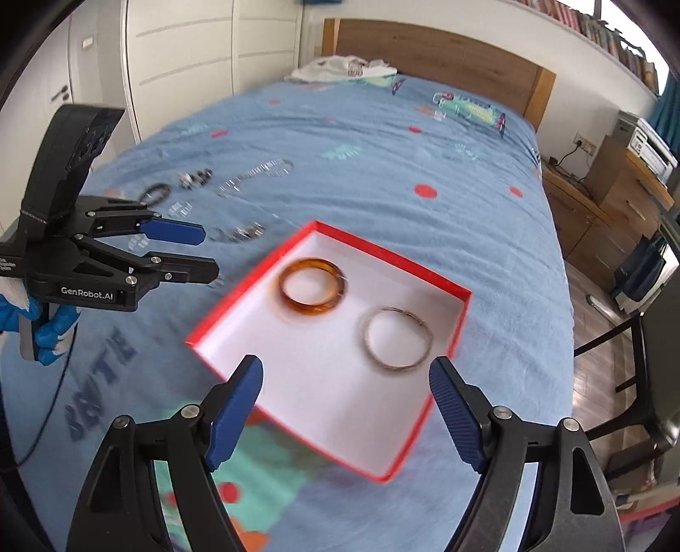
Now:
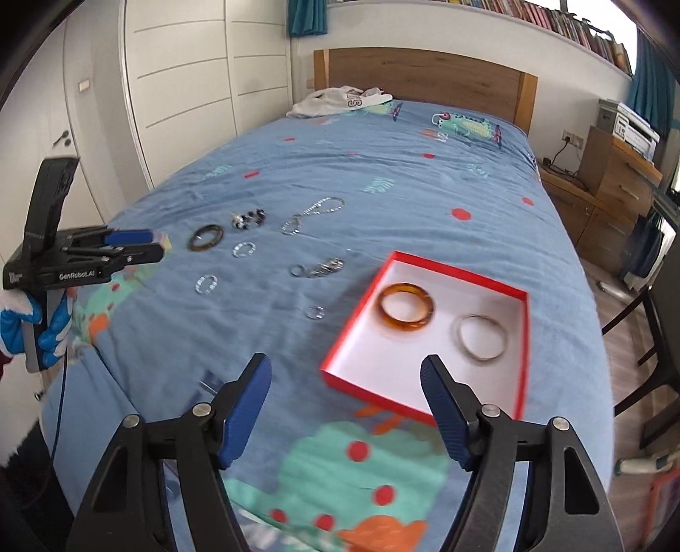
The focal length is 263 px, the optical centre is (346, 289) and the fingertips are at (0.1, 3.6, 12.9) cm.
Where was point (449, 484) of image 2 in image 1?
[297, 505]
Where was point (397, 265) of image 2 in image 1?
[316, 236]
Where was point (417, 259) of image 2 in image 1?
[338, 232]
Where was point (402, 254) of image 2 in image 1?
[321, 224]
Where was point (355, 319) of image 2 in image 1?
[244, 292]
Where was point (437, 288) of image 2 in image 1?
[358, 269]
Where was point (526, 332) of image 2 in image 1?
[454, 341]
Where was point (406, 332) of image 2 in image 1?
[305, 316]
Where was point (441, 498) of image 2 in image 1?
[288, 517]
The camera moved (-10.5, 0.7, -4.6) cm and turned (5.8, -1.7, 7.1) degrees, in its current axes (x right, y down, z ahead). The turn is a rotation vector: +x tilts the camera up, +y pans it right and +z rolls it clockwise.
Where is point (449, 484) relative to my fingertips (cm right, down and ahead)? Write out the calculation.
In image 1: (297, 505)
Lens distortion: too large to triangulate
Depth ≈ 17.9 cm
Right of the camera ≈ 9.6 cm
Down from the camera ≈ 18.1 cm
Offset = (right, down, depth) − fingertips = (9.6, 18.1, 17.9) − (0.1, 3.6, 12.9) = (9.5, 14.5, 5.0) cm
Between the fingers? no
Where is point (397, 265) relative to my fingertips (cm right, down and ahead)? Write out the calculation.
In image 1: (316, 236)
Lens distortion: small
Without the rotation = (316, 236) rotated by (-5.8, 1.7, -7.1) degrees = (320, 267)
Shift in x = 320 − 397 = -77 px
Pixels from centre = 320 − 346 = -26 px
Depth = (focal length × move right − pixels from centre × move ahead) / shift = (263 × (-10.5) − (-26) × (-4.6)) / (-77) = (-2761.5 − 119.6) / (-77) = -2881.1 / (-77) = 37.4 cm
Right of the camera ≈ 7.4 cm
Down from the camera ≈ -3.5 cm
Offset = (right, down, depth) − fingertips = (7.4, -3.5, 37.4) − (0.1, 3.6, 12.9) = (7.3, -7.1, 24.5) cm
Between the fingers? no
